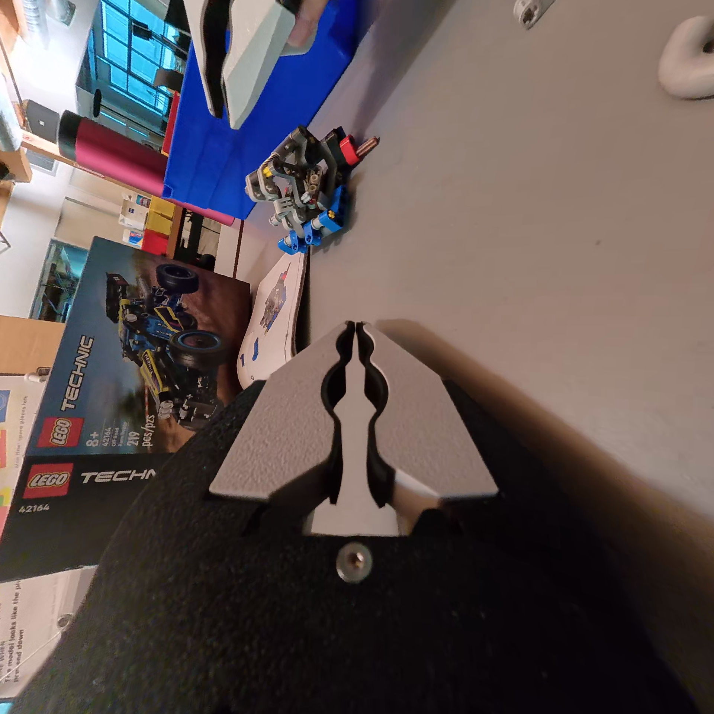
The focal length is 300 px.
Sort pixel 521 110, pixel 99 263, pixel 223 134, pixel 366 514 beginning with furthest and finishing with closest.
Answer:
pixel 223 134, pixel 99 263, pixel 366 514, pixel 521 110

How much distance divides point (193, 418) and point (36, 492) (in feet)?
0.320

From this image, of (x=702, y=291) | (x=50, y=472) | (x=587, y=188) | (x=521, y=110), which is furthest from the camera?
(x=50, y=472)

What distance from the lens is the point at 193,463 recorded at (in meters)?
0.071

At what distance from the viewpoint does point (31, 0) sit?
3.931 metres

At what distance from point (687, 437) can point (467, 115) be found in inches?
5.64

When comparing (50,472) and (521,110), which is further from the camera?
(50,472)

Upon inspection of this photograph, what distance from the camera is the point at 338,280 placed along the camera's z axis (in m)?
0.197

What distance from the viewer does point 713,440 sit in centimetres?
6.3

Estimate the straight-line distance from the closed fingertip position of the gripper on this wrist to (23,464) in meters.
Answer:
0.229

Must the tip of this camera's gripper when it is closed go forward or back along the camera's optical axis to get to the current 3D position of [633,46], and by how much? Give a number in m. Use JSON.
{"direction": "back", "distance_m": 0.067}

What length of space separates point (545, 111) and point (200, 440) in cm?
15.2

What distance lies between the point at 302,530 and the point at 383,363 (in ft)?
0.182

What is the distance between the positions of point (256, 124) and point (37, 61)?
24.419 feet

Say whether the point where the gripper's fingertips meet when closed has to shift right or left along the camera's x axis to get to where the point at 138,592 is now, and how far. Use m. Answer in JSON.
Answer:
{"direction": "left", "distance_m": 0.036}

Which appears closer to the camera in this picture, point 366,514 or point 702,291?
point 702,291

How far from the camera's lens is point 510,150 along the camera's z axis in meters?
0.112

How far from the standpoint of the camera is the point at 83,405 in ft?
0.711

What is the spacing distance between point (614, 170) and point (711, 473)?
0.263ft

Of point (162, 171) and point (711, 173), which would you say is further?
point (162, 171)

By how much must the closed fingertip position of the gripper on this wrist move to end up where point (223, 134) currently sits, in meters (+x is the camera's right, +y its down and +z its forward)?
(-0.134, -0.209, 0.147)

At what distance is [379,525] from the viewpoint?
0.133m

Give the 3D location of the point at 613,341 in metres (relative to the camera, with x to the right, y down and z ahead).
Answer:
(0.067, -0.004, 0.079)

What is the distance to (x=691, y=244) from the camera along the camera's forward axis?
70 millimetres

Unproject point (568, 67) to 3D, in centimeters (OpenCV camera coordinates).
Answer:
(7.1, -9.7, 10.0)

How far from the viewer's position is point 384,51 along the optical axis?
0.657ft

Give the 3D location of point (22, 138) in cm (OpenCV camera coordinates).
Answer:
(-482.3, -315.6, 431.9)
